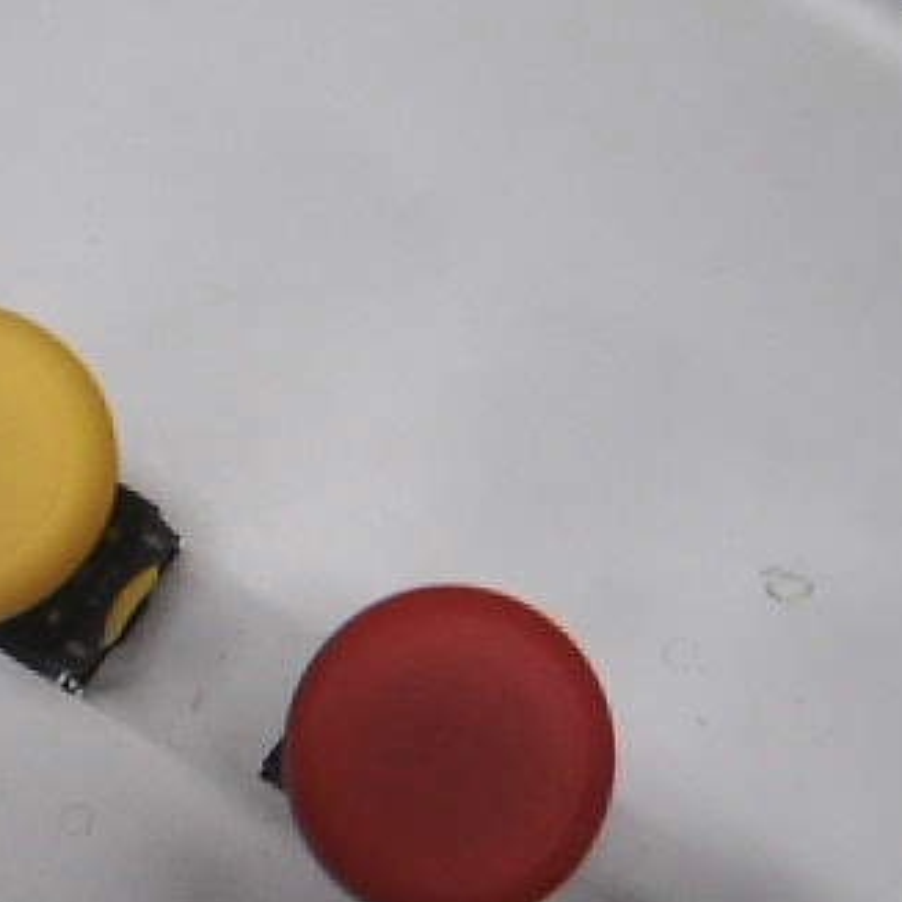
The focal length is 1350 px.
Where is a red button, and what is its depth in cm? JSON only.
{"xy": [448, 724], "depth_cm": 15.4}
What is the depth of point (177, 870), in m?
0.219
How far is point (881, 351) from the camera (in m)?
0.253
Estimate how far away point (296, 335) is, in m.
0.240
